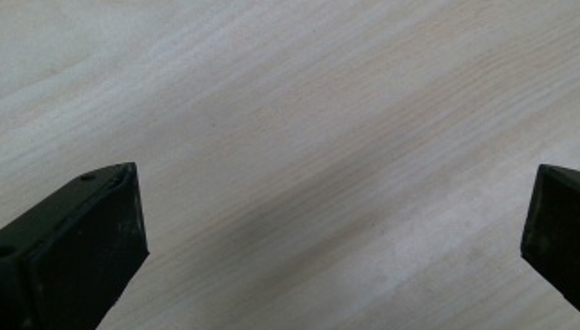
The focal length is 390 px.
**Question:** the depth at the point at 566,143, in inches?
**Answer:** 6 inches

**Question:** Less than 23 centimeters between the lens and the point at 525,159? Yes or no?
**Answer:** Yes

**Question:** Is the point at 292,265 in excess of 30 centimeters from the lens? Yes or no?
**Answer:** No

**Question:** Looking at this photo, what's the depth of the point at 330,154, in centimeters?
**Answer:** 14 centimeters

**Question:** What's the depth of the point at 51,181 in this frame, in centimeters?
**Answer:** 13 centimeters

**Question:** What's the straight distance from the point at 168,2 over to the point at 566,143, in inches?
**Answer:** 6 inches

